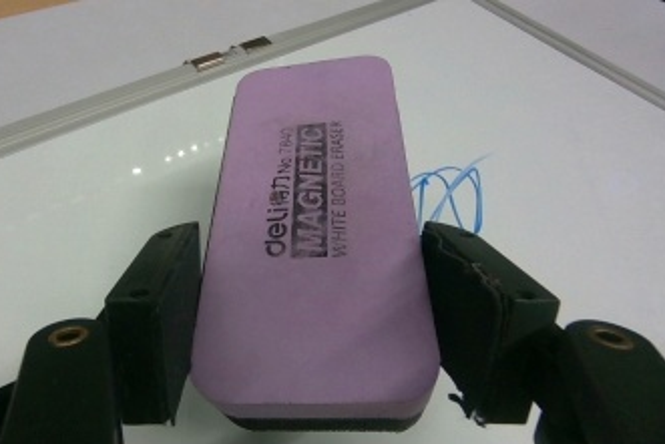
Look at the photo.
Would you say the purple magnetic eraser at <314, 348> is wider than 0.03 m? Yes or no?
yes

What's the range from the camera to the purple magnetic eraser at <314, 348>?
0.084 m

